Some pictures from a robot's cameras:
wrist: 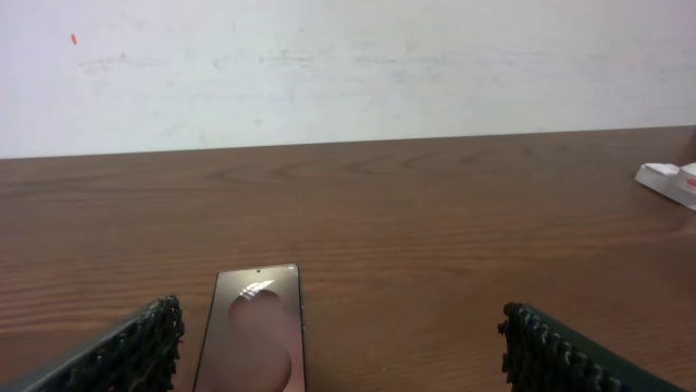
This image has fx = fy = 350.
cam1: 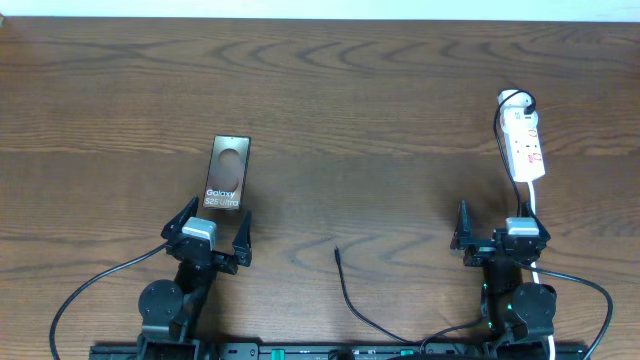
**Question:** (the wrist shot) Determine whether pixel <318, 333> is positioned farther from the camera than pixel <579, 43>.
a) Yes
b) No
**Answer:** b

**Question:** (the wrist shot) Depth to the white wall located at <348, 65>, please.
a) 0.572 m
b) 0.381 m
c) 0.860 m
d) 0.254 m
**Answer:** a

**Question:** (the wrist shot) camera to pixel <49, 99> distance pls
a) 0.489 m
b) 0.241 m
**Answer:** a

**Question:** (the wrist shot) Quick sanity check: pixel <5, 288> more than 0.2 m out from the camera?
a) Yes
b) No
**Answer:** a

